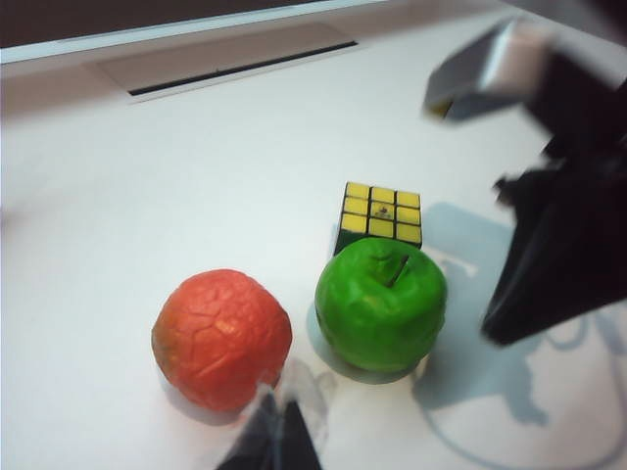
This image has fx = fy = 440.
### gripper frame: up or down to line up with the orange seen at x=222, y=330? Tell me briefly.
Move the gripper down.

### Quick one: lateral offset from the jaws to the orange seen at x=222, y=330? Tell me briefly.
4.0 centimetres left.

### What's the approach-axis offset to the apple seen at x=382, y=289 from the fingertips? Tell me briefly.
14.0 centimetres along the approach axis.

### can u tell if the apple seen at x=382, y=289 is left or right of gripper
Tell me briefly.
Looks like right.

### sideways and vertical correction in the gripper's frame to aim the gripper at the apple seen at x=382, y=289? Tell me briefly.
The gripper should go 4.2 centimetres right and 6.8 centimetres down.

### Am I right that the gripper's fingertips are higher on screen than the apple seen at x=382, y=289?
No.

